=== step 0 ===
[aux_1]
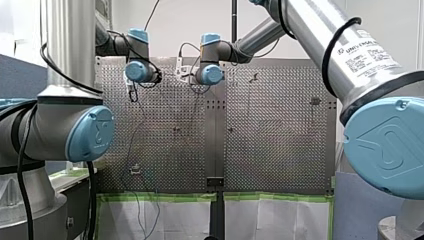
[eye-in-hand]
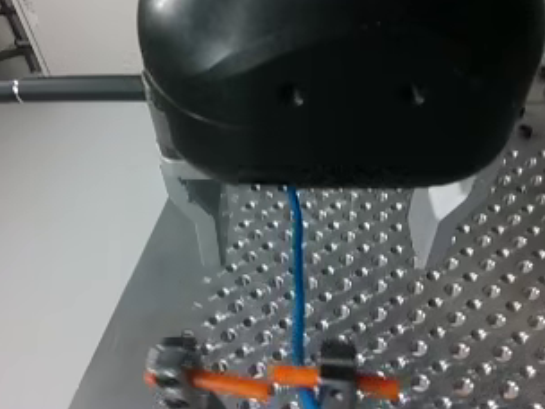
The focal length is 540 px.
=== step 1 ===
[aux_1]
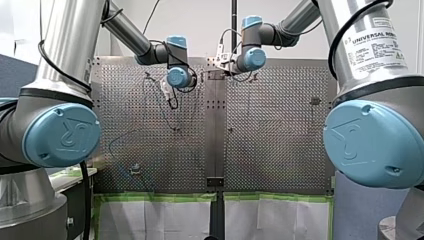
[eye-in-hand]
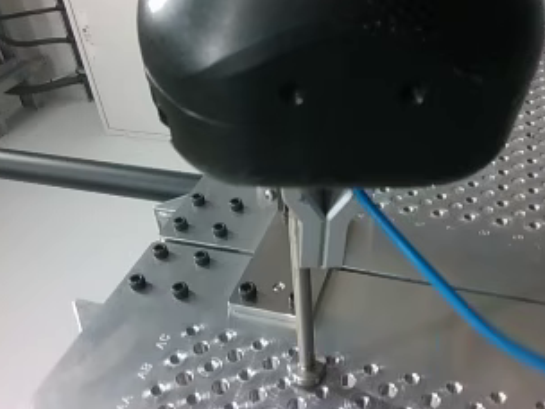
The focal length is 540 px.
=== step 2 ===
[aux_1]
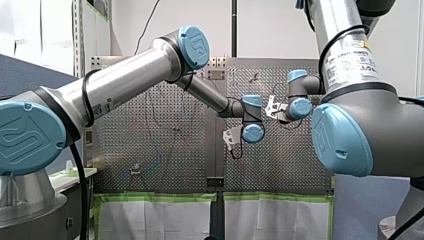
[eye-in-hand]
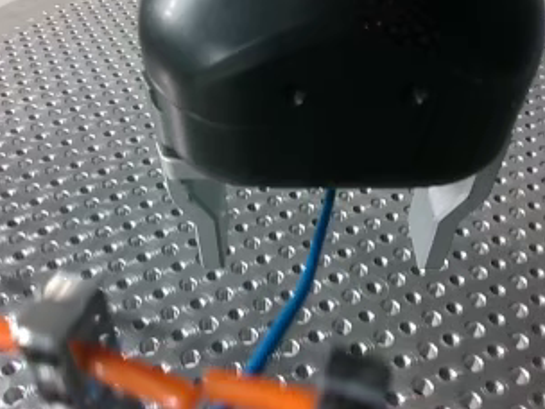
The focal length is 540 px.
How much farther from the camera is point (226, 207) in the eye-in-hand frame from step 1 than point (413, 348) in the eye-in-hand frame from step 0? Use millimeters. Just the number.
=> 122
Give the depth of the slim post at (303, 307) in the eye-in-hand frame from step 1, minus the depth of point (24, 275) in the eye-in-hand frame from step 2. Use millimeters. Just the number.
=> -37
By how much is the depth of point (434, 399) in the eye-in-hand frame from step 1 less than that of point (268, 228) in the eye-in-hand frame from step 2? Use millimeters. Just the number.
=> 54
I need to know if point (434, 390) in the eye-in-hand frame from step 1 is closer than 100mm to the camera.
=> No
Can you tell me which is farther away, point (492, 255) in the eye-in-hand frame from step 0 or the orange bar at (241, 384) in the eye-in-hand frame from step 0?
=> point (492, 255) in the eye-in-hand frame from step 0
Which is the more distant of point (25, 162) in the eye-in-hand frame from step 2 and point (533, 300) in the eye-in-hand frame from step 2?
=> point (25, 162) in the eye-in-hand frame from step 2
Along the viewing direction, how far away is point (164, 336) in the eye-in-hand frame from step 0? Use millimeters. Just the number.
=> 295
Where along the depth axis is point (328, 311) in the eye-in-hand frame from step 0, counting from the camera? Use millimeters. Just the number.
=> 293
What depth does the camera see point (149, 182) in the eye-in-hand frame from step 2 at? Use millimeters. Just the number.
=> 342
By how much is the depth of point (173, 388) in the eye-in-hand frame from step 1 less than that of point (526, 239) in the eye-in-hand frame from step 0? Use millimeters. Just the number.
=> 50
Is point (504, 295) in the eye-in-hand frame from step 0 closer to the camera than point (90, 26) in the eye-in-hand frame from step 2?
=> Yes
